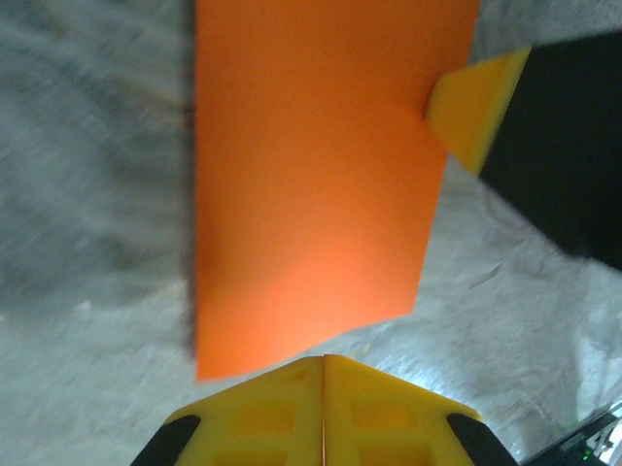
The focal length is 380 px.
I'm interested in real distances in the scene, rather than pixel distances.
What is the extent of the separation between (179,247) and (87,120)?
0.04m

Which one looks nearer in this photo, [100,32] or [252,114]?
[100,32]

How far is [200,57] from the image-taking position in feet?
0.30

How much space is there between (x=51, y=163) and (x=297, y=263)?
0.238ft

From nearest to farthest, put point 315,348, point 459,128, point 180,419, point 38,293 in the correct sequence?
point 180,419 → point 38,293 → point 459,128 → point 315,348

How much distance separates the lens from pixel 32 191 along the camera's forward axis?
8.3 cm

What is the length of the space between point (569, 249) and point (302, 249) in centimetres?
7.5

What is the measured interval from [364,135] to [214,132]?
4.9 cm

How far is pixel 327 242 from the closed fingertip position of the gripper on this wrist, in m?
0.05

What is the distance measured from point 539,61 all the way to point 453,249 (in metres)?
0.09

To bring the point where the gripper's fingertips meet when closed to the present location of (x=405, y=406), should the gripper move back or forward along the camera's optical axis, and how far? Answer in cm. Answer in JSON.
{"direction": "back", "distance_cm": 2.5}

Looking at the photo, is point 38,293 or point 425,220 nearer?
point 38,293

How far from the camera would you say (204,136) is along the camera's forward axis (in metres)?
0.10

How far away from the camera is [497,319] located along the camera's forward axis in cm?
21.6

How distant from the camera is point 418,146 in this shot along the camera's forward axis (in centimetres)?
13.7

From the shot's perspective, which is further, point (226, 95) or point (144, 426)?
point (144, 426)

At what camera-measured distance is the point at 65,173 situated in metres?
0.09

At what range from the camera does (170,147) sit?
95 millimetres

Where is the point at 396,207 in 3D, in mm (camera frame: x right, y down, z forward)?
(30, -10, 141)

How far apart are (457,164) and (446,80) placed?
40 millimetres

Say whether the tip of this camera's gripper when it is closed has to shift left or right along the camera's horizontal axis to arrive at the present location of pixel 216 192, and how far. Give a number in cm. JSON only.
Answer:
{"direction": "left", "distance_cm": 2.9}

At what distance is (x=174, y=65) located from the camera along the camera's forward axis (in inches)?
3.53

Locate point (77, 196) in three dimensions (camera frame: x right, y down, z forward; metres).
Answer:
(-0.056, -0.009, 0.088)

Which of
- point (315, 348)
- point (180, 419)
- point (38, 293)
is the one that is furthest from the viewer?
point (315, 348)

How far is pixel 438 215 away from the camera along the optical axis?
157 millimetres

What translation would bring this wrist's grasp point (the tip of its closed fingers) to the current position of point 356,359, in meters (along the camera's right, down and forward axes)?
(0.016, 0.019, 0.069)

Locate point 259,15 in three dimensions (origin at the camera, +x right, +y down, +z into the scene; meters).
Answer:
(-0.014, -0.054, 0.094)
